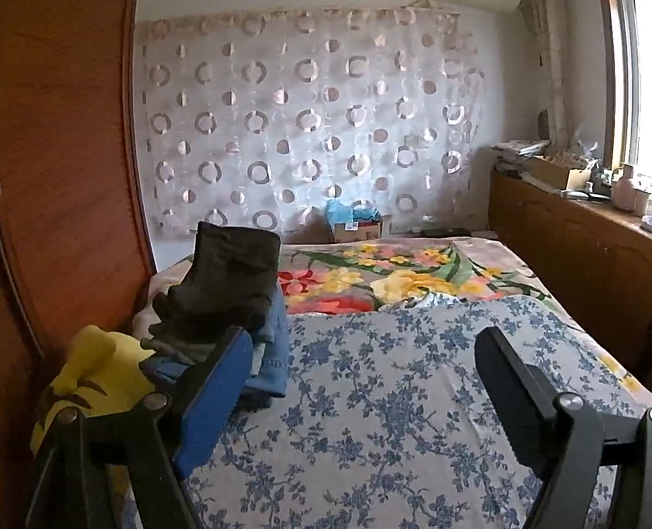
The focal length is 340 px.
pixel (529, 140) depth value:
6ft
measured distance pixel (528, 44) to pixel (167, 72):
8ft
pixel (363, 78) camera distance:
6ft
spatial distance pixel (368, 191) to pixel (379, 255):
3ft
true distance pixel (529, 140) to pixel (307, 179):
5ft
